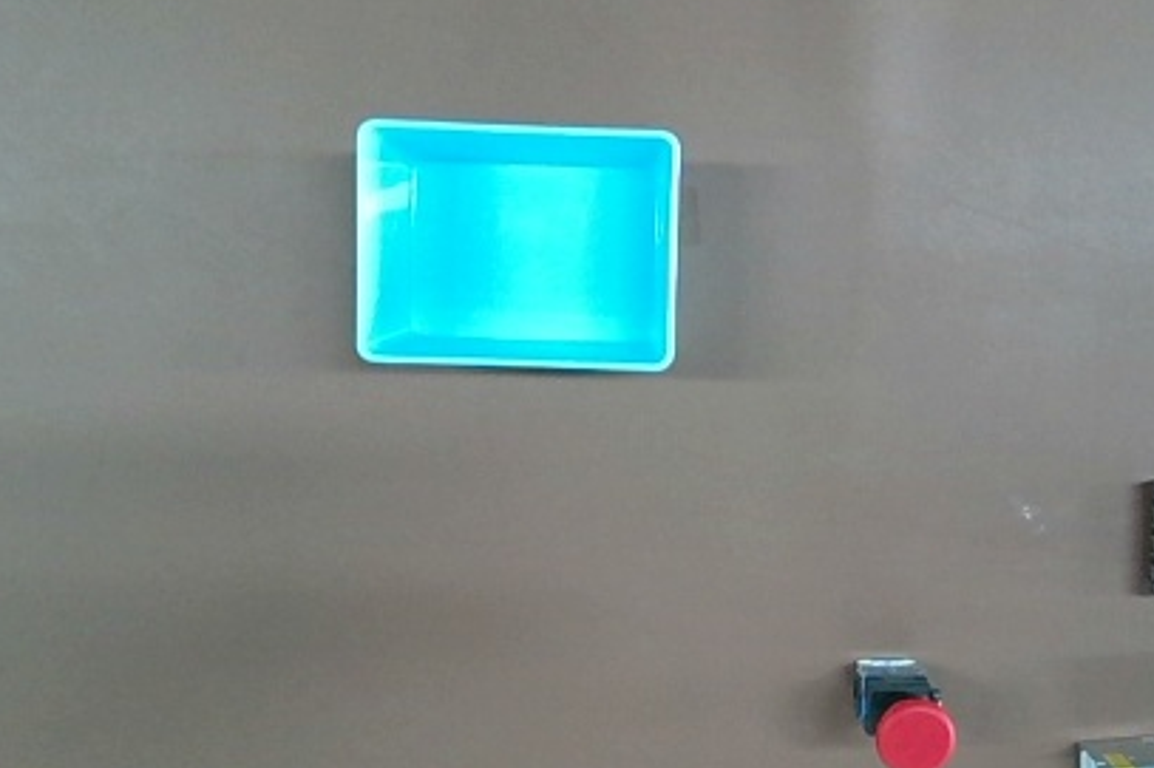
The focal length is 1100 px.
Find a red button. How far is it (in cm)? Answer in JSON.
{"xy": [917, 735], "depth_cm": 52.6}
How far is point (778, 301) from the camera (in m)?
0.574
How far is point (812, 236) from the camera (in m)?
0.571
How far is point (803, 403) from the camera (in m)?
0.581
